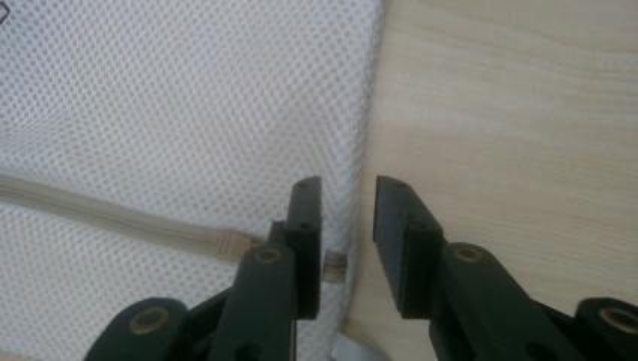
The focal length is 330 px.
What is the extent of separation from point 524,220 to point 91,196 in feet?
0.69

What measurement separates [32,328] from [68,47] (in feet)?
0.47

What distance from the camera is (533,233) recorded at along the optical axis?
150 millimetres

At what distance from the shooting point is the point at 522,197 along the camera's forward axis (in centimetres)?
15.0

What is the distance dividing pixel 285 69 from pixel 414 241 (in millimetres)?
108

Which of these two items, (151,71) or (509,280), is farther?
(151,71)

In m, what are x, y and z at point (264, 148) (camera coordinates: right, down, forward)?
(-0.025, -0.015, 0.153)

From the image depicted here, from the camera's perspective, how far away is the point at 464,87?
0.15 m

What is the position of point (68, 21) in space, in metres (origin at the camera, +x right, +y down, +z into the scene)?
(-0.127, -0.080, 0.165)

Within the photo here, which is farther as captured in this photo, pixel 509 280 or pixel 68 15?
pixel 68 15

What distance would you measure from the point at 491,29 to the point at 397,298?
0.14m

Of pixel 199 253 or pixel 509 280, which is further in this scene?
pixel 199 253

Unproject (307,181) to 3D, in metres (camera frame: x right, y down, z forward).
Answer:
(-0.003, 0.000, 0.105)

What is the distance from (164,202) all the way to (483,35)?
0.560ft

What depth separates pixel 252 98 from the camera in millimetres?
155

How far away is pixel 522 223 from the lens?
151mm

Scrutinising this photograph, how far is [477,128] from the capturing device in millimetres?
152

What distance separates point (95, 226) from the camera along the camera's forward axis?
0.16m

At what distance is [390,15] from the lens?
0.507 feet

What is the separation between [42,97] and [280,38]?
0.13m

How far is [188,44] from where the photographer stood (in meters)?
0.16
